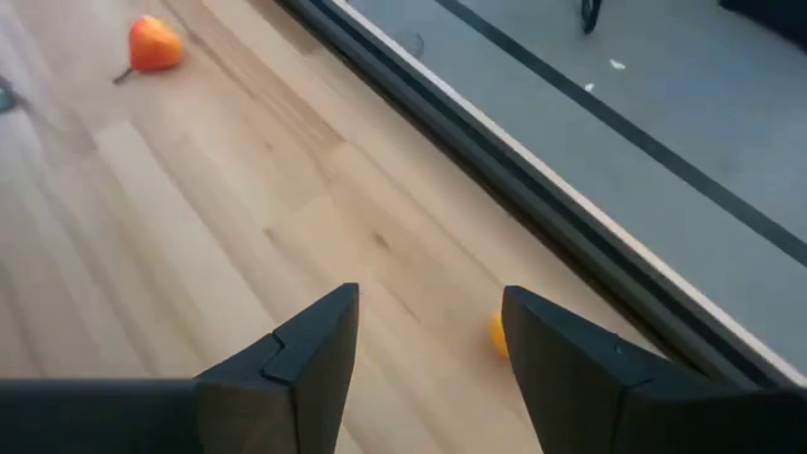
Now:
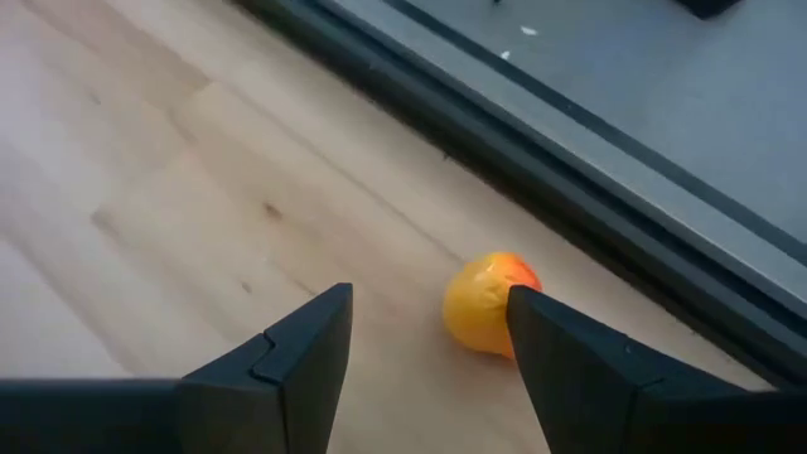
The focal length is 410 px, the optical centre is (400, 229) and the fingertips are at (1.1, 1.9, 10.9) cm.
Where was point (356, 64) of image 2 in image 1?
[445, 136]
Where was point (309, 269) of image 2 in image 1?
[403, 286]
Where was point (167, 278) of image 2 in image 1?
[310, 279]
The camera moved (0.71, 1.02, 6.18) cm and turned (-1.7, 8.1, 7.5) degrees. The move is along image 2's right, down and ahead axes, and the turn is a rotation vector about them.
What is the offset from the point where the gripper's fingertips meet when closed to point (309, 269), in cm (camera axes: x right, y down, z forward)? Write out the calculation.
Same point in image 1: (403, 286)
Lens distortion: small
Without the rotation = (403, 286) rotated by (1.7, -8.1, -7.5) degrees = (352, 277)
Shift in x = 352 − 309 = 43 px
Pixels from centre = 352 − 400 = -48 px
Depth = (focal length × move right − pixels from centre × move ahead) ÷ shift = (410 × 0.71 − (-48) × 6.18) ÷ 43 = (291.1 − (-296.64)) ÷ 43 = 587.74 ÷ 43 = 13.7 cm
Right of the camera = (x − centre x) × depth ÷ focal length = (309 − 400) × 13.7 ÷ 410 = -3.0 cm
Down from the camera = (y − centre y) × depth ÷ focal length = (269 − 229) × 13.7 ÷ 410 = 1.3 cm
From the fingertips = (right, down, depth) − fingertips = (-3.0, 1.3, 13.7) − (1.1, 1.9, 10.9) = (-4.1, -0.6, 2.8) cm
Between the fingers? no
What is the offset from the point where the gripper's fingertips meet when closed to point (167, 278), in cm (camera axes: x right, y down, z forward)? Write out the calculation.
Same point in image 1: (310, 279)
Lens distortion: small
Without the rotation = (310, 279) rotated by (1.7, -8.1, -7.5) degrees = (254, 284)
Shift in x = 254 − 167 = 87 px
Pixels from centre = 254 − 400 = -146 px
Depth = (focal length × move right − pixels from centre × move ahead) ÷ shift = (410 × 0.71 − (-146) × 6.18) ÷ 87 = (291.1 − (-902.28)) ÷ 87 = 1193.38 ÷ 87 = 13.7 cm
Right of the camera = (x − centre x) × depth ÷ focal length = (167 − 400) × 13.7 ÷ 410 = -7.8 cm
Down from the camera = (y − centre y) × depth ÷ focal length = (278 − 229) × 13.7 ÷ 410 = 1.6 cm
From the fingertips = (right, down, depth) − fingertips = (-7.8, 1.6, 13.7) − (1.1, 1.9, 10.9) = (-8.9, -0.3, 2.8) cm
Between the fingers? no
